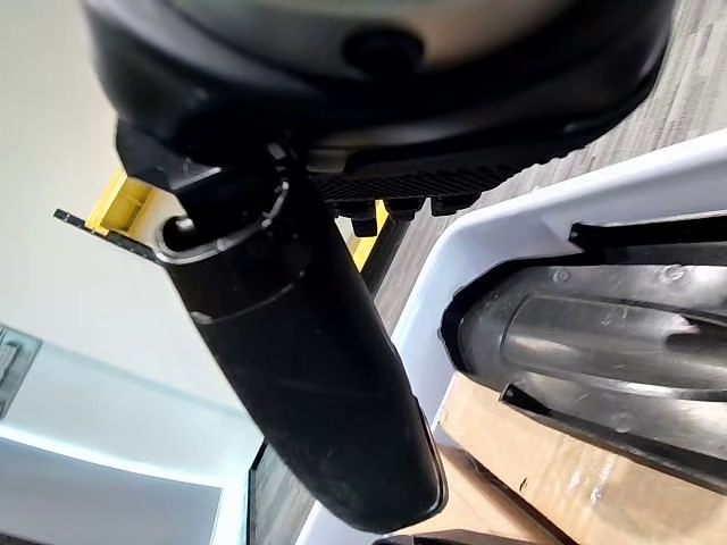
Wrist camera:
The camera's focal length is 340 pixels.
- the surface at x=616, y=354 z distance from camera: 20.6 cm
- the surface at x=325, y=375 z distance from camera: 6.9 cm
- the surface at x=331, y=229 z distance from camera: 6.6 cm
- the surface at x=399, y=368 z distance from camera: 7.8 cm
